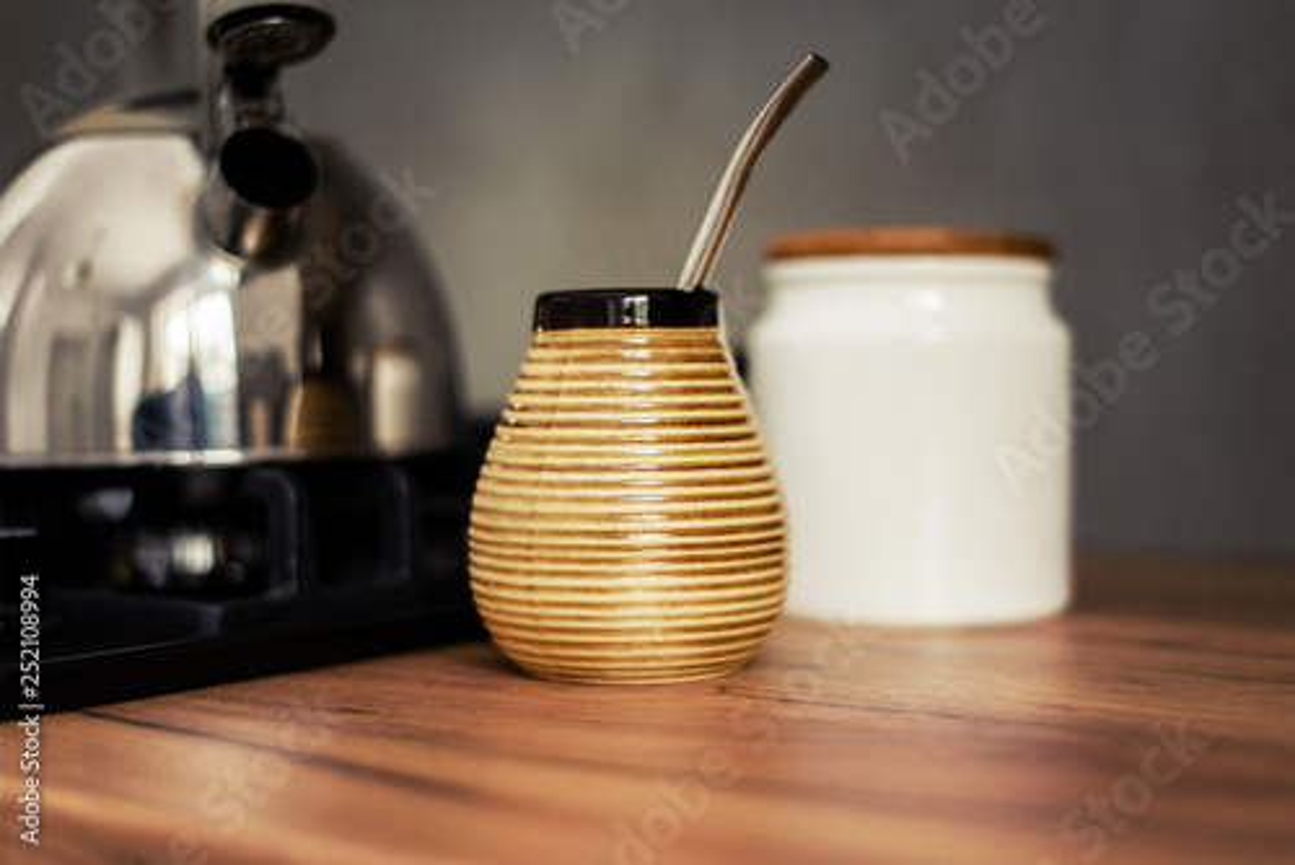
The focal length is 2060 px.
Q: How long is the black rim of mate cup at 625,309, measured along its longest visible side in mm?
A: 53mm
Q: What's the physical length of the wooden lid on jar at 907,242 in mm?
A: 98mm
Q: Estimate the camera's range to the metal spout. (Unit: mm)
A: 687mm
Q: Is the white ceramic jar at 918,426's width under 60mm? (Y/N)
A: N
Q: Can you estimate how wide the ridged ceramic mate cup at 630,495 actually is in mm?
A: 89mm
